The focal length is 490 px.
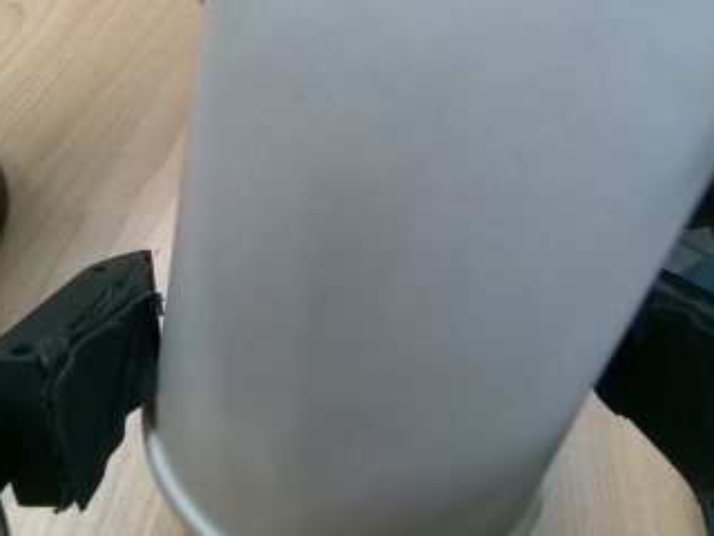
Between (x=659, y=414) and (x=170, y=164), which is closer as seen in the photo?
(x=659, y=414)

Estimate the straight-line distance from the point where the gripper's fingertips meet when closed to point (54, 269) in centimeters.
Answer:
12.5

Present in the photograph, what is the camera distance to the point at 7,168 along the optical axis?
7.40 inches

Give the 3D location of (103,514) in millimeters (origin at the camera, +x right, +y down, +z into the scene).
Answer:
(-73, 72, 134)

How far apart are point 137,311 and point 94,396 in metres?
0.015

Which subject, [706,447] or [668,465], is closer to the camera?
[706,447]

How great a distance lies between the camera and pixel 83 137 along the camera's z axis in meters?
0.207

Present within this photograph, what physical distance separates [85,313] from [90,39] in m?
0.241

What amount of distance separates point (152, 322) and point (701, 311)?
0.279 ft

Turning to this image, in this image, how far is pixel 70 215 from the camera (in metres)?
0.184

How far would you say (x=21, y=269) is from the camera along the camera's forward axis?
0.166m

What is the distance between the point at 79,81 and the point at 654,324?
254mm

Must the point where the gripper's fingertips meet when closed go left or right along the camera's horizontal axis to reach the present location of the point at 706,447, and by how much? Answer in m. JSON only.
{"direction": "right", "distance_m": 0.050}

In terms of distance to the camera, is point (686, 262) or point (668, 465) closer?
point (668, 465)

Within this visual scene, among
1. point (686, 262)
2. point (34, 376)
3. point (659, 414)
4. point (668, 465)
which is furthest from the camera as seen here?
point (686, 262)

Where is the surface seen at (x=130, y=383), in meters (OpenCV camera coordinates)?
(-0.036, 0.019, 0.075)

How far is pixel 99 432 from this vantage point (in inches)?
2.73

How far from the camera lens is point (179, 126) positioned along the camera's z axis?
8.90 inches

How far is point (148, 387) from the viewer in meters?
0.081

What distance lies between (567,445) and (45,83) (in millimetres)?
277

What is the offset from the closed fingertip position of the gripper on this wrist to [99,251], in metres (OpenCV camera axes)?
(-0.099, -0.014, 0.065)

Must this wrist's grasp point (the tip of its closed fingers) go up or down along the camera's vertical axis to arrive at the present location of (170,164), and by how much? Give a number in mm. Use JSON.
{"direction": "up", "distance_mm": 54}

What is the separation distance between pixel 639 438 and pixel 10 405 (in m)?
0.213

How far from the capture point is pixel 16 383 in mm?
58

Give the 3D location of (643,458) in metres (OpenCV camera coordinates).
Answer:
(0.109, 0.073, 0.193)

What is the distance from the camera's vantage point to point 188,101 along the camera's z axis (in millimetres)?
237

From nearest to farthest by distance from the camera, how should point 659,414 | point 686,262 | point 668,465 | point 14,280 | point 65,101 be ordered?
point 659,414
point 14,280
point 668,465
point 65,101
point 686,262
